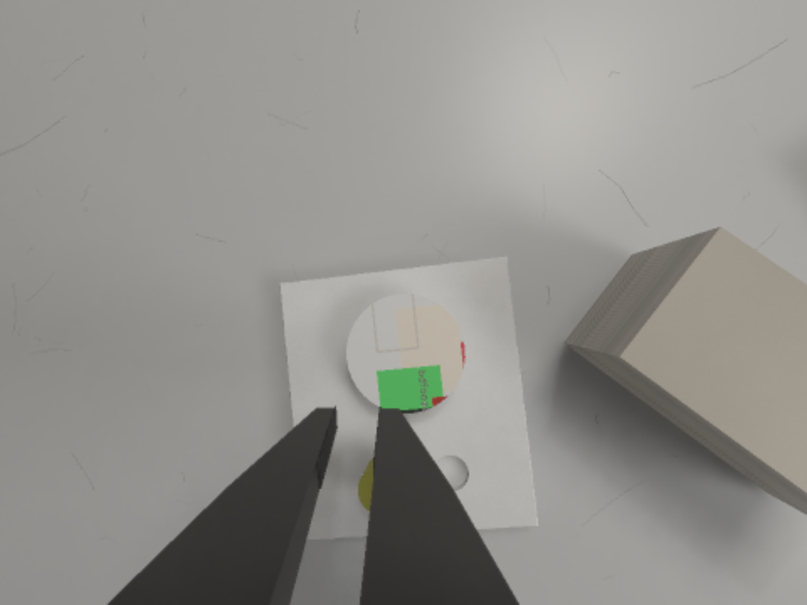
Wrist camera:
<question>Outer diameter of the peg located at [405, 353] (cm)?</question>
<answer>4.8</answer>
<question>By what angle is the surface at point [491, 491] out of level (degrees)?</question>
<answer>0</answer>
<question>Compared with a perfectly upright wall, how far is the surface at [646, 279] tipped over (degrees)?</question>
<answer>0</answer>
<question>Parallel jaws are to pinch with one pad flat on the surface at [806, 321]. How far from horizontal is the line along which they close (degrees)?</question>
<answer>90</answer>
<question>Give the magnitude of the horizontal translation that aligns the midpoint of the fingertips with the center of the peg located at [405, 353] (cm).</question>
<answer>2.3</answer>
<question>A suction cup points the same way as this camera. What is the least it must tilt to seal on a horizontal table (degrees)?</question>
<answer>6</answer>
